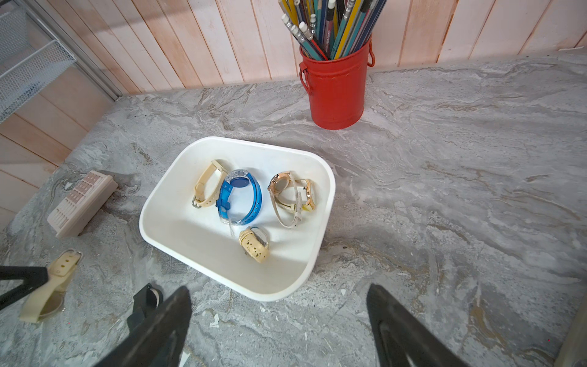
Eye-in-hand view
<question>Which side of the jaws is the white storage box located at x=186, y=231 on in the picture, left or right?</question>
<answer>left</answer>
<question>Considering only straight-line distance, is the blue watch located at x=239, y=177 within 12 cm of the gripper's fingertips? (Y/N)</question>
<answer>N.</answer>
